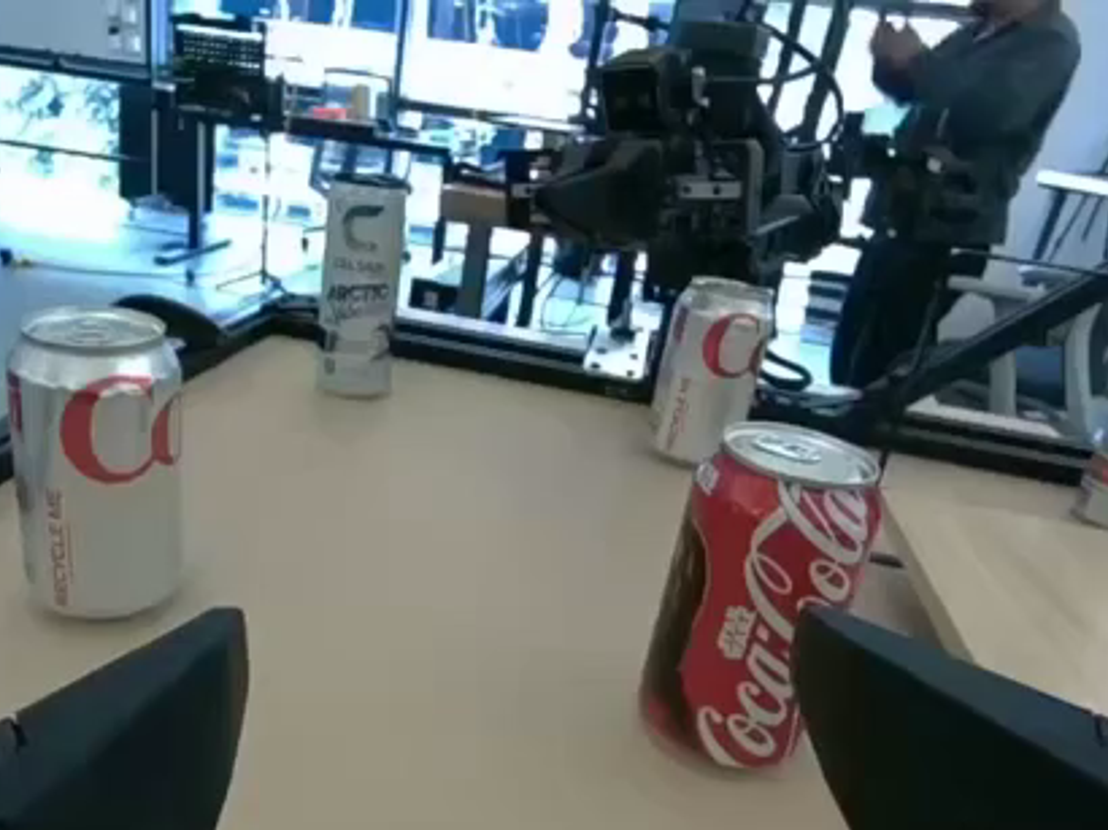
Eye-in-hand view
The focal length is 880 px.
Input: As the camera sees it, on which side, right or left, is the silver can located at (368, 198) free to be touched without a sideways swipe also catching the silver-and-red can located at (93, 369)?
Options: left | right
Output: right
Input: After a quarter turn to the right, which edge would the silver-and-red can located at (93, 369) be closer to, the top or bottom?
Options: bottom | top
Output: top
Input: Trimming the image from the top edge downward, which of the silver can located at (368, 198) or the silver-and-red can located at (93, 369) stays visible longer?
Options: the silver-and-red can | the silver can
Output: the silver-and-red can
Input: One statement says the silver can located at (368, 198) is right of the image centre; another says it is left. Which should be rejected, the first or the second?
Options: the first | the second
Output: the first
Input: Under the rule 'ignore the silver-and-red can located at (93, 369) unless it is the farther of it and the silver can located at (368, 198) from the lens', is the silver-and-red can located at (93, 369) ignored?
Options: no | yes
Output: yes
